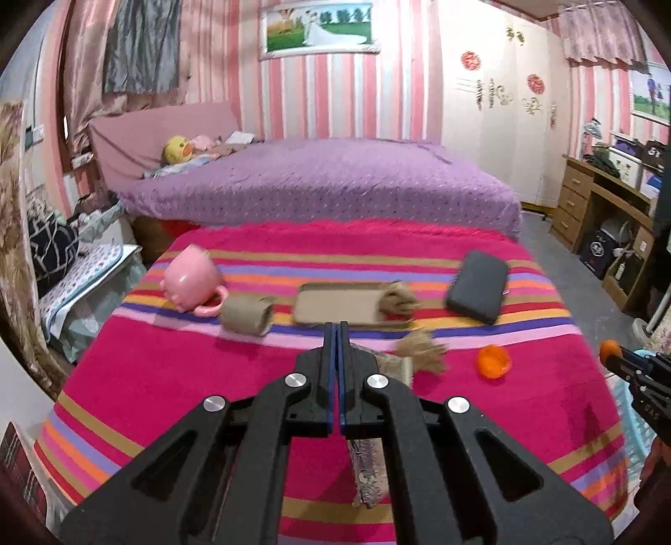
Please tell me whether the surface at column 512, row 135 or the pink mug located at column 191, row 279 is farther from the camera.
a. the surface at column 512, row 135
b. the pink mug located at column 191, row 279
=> a. the surface at column 512, row 135
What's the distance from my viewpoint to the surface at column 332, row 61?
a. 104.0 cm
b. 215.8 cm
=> b. 215.8 cm
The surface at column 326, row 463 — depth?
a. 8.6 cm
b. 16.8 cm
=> b. 16.8 cm
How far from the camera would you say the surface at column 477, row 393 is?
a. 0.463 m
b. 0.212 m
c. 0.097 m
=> b. 0.212 m
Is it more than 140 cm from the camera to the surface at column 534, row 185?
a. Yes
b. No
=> a. Yes
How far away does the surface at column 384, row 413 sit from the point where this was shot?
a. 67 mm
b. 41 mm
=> a. 67 mm
